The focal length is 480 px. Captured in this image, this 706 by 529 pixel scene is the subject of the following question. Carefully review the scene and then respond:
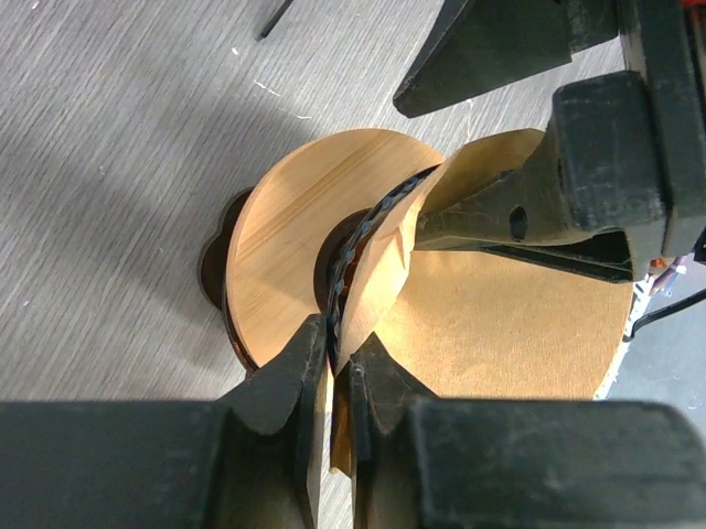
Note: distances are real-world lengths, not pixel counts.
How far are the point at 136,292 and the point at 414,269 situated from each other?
14.9 cm

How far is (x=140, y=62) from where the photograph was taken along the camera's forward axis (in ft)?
0.77

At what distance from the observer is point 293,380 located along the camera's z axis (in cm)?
9.0

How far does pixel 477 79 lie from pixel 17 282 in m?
0.22

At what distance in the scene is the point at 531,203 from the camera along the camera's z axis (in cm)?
11.6

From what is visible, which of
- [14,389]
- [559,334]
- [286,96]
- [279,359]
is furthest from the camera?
[286,96]

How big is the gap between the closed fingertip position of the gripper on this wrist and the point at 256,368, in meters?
0.05

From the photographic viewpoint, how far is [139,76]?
0.767 feet

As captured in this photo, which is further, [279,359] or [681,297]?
[681,297]

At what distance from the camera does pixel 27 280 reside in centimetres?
22.1

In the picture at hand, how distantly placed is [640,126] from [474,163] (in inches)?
1.95

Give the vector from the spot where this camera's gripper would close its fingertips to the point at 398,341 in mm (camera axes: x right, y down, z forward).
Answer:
(23, 10, 28)

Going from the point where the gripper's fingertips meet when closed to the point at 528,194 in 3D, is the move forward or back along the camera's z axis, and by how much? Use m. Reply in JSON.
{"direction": "back", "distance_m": 0.033}

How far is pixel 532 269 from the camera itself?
0.17 m

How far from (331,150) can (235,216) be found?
9.9cm

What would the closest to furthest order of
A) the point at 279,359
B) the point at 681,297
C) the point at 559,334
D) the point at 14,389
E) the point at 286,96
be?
the point at 279,359 < the point at 559,334 < the point at 14,389 < the point at 286,96 < the point at 681,297

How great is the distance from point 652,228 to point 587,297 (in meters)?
0.07

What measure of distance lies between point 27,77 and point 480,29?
199 mm

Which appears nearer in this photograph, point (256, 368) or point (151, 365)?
point (256, 368)

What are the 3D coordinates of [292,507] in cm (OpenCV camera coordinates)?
(-0.8, 3.2, 6.3)

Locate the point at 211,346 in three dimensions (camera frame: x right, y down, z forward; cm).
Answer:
(-8.0, 4.6, 26.7)

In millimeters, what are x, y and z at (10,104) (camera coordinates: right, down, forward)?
(-155, -72, 210)

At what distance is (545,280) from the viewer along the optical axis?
172mm

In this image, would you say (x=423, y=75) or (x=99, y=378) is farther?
(x=99, y=378)

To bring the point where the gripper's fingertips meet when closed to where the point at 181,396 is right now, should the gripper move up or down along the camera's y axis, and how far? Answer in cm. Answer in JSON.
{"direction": "down", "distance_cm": 5.5}

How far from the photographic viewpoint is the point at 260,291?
0.583ft

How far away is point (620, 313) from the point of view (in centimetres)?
16.2
